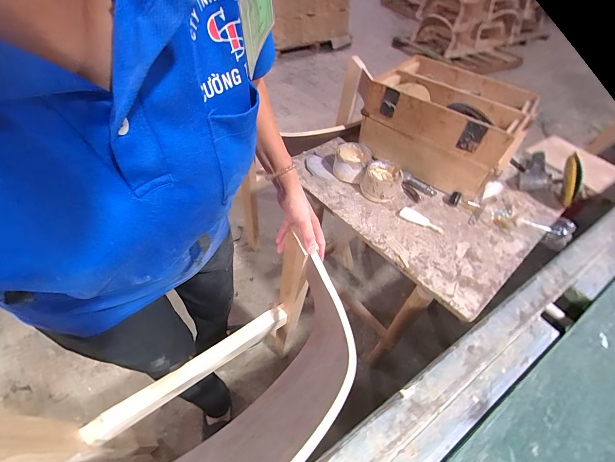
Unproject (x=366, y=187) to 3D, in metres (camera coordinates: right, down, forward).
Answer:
(0.130, -0.096, 0.644)

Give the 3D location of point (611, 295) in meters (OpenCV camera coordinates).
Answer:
(0.531, 0.112, 0.510)

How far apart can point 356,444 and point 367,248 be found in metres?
1.057

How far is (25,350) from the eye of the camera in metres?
1.014

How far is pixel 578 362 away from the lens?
42.8 cm

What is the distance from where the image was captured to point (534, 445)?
1.171 feet

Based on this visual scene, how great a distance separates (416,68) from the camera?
76.0 centimetres

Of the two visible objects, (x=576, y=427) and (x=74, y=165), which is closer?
(x=74, y=165)

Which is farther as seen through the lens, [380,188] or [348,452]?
[380,188]

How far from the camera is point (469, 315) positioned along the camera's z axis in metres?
0.489

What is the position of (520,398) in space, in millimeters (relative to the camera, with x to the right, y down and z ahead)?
(281, 221, 386)

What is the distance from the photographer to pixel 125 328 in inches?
18.53

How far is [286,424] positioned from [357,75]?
3.444ft

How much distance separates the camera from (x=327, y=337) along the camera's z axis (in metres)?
0.474

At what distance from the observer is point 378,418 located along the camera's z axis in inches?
14.51

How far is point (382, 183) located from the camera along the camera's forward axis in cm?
61.9

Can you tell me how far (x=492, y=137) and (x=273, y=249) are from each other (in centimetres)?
98.4

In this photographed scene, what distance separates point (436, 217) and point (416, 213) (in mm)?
51

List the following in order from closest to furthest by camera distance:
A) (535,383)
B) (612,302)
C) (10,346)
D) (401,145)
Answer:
(535,383), (612,302), (401,145), (10,346)

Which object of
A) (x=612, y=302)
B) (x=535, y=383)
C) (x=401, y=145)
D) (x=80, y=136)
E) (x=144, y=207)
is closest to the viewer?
(x=80, y=136)

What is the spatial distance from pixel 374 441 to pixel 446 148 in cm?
55.4

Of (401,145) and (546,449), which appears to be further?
(401,145)

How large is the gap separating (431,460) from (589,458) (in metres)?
0.195
